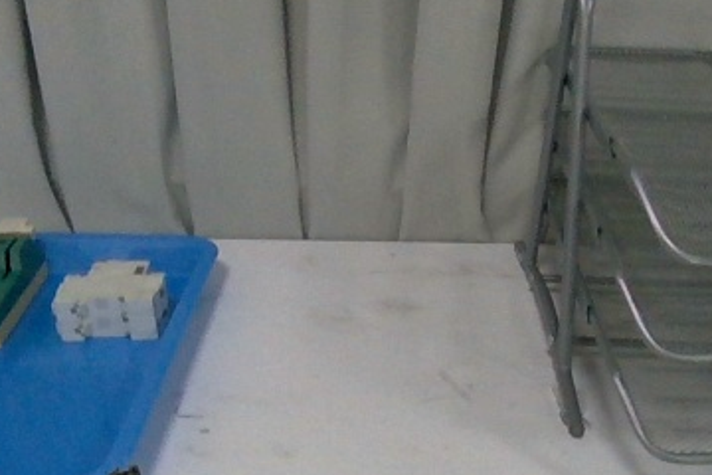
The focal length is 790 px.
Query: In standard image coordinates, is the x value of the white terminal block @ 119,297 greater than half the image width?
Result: No
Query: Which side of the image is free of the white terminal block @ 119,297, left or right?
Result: Right
